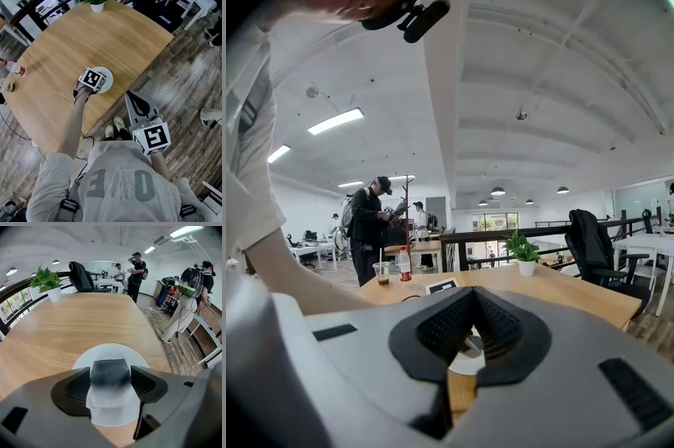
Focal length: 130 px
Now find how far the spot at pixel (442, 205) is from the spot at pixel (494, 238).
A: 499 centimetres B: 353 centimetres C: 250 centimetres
A
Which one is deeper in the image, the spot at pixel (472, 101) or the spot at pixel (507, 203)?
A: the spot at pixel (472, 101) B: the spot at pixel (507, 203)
B
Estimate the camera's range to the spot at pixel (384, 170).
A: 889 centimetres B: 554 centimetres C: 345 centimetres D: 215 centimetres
B
